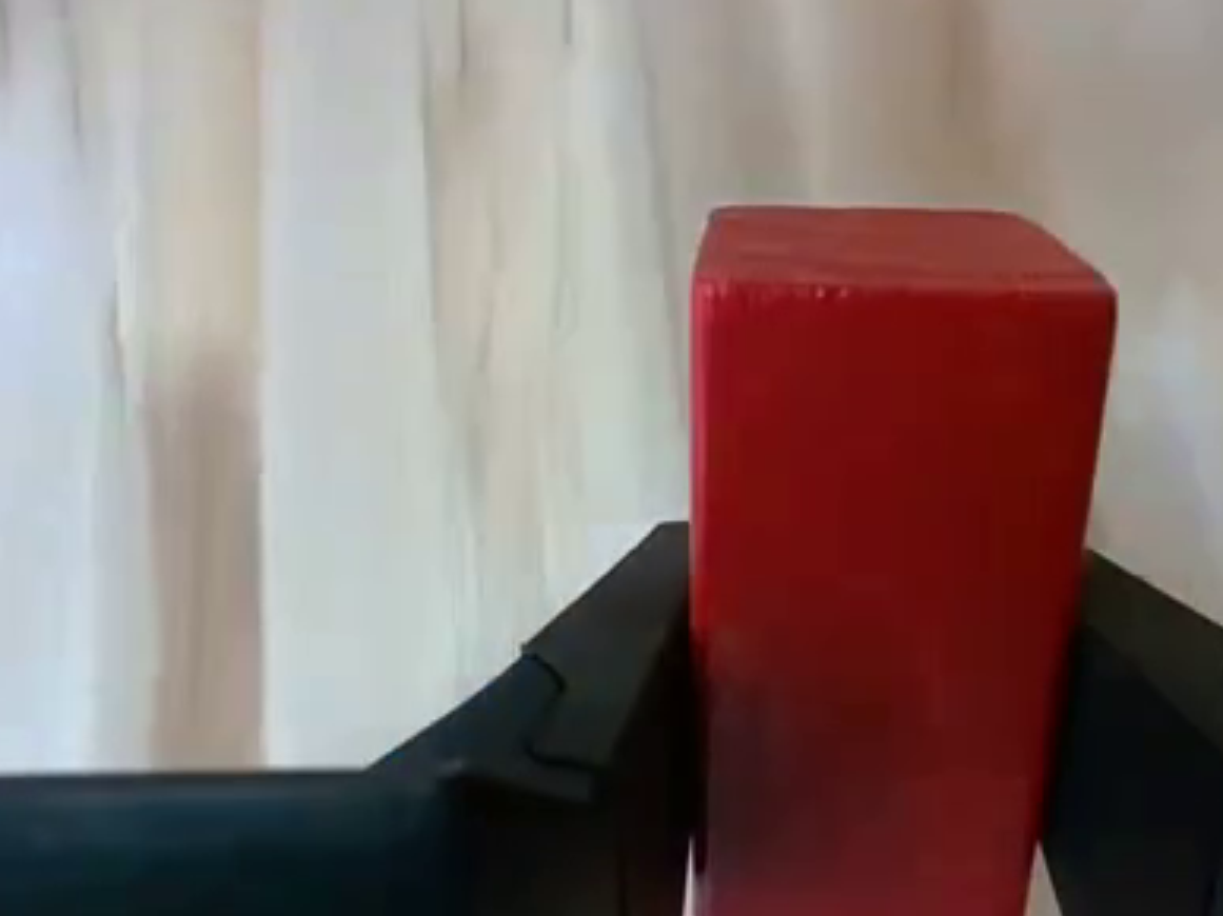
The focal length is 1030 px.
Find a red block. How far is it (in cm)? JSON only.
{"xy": [899, 326], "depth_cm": 7.1}
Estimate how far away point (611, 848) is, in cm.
6.1
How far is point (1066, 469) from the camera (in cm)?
7.4
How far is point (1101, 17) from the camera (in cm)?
21.1
